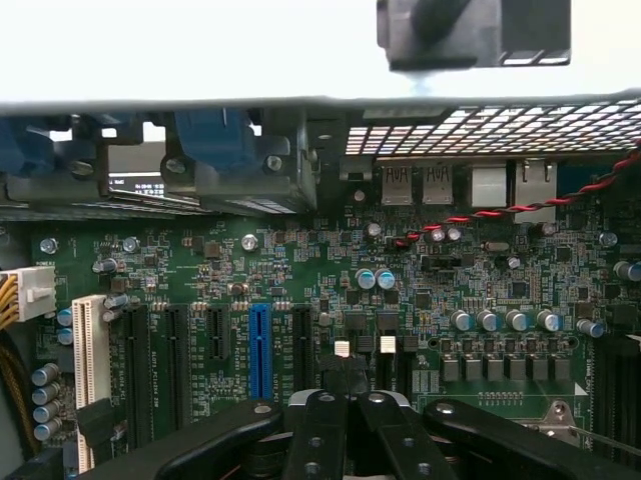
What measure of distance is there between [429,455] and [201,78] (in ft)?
0.248

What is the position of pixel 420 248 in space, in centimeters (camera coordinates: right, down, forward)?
(4.8, 0.2, 18.9)

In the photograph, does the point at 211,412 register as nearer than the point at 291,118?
No

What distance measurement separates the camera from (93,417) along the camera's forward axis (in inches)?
7.00

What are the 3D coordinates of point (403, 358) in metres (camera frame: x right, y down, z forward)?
(0.040, 0.055, 0.190)

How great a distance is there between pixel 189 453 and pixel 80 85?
0.068 metres

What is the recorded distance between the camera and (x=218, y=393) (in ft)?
0.644

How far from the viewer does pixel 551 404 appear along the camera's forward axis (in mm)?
190

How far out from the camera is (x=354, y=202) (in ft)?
0.623

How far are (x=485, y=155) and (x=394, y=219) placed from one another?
5.2 cm

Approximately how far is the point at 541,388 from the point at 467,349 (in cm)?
4.2

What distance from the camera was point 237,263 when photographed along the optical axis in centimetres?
19.3

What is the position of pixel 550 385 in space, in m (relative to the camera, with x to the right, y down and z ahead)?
(0.113, 0.069, 0.191)

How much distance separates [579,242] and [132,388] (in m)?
0.227

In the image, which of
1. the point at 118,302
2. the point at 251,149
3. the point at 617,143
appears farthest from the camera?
the point at 118,302

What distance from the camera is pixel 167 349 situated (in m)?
0.187

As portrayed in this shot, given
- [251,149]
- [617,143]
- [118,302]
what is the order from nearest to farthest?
[251,149] → [617,143] → [118,302]

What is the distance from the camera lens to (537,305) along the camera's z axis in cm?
18.9

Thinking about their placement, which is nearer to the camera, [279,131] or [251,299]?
[279,131]

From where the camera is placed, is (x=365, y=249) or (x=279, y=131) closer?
(x=279, y=131)

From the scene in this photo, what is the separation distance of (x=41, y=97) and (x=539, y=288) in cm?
20.4

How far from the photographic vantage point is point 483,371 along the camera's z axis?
190 millimetres

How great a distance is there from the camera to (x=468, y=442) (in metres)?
0.090
